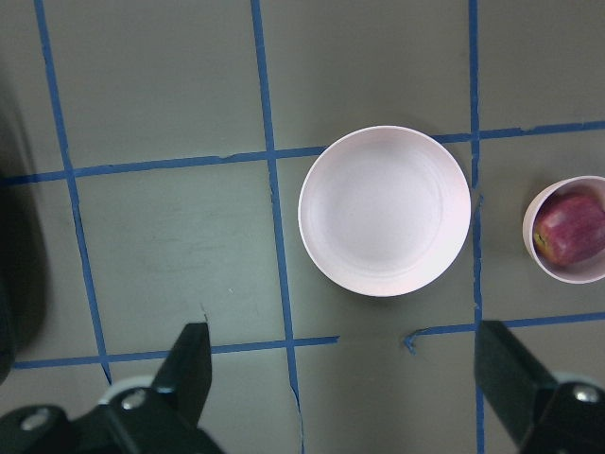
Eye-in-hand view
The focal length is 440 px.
I want to know the distance between the gripper fingertips and the apple seen at (569, 231). Answer in centimeters.
40.8 cm
How much does the wrist need to advance for the fingertips to be even with the plate seen at (386, 209) (centimeters)?
36.9 cm
How far do I need to slide sideways to line up with the plate seen at (386, 209) (centimeters)?
right: 7.0 cm
